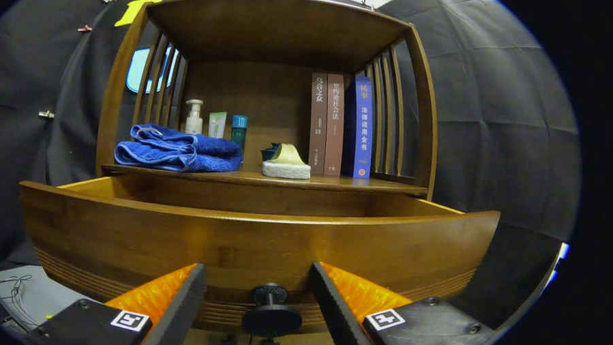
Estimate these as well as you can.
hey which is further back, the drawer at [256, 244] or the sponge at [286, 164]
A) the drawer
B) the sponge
B)

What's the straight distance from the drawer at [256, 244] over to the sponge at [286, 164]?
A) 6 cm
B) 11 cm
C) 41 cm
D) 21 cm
D)

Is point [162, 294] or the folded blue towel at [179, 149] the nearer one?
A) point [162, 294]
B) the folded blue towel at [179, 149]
A)

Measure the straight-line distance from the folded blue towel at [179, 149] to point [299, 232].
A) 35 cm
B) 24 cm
B)

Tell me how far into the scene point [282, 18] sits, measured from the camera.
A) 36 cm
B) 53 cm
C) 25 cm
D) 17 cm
A)

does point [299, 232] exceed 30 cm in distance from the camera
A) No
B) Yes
A)

